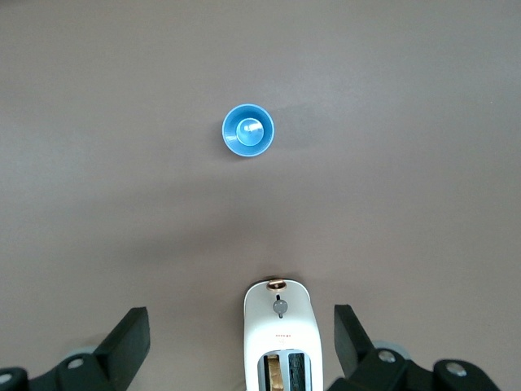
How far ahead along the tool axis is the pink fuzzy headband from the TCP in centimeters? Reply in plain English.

I can't spot any pink fuzzy headband.

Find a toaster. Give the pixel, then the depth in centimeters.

(278, 334), 51.4 cm

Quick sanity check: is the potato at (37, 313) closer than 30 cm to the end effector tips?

I don't see the potato anywhere in the frame.

